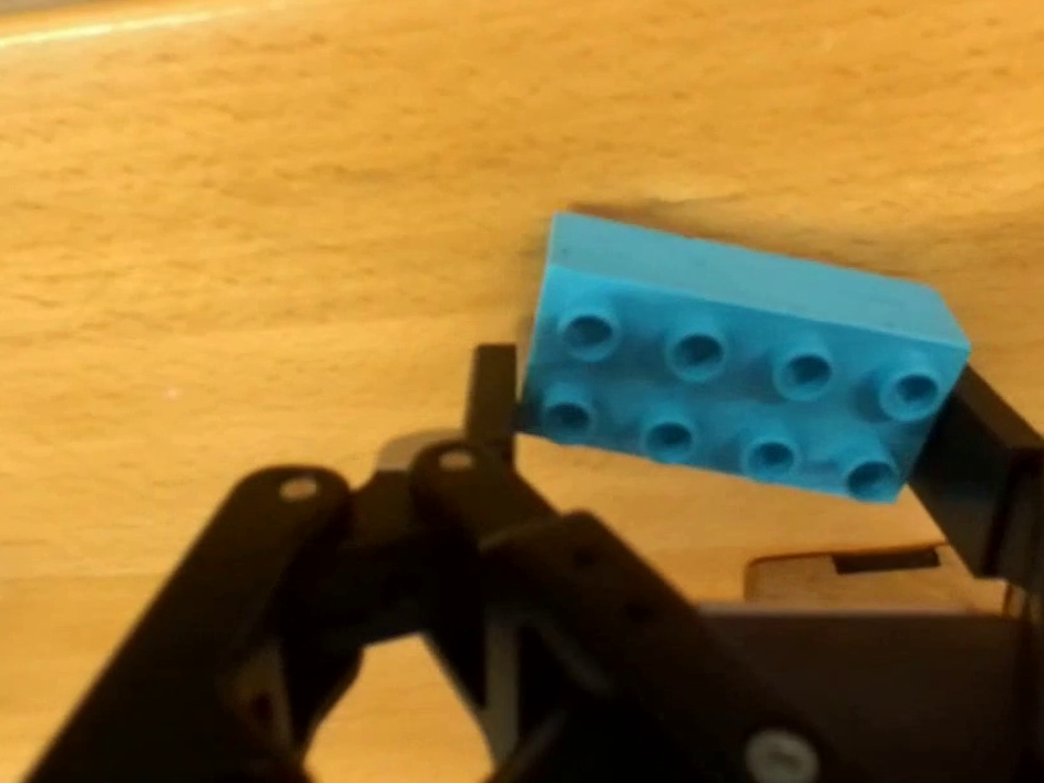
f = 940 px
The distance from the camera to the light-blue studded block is 145 mm.
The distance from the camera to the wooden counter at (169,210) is 166 mm.
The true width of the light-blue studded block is 36 mm.
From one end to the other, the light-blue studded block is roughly 65 mm.
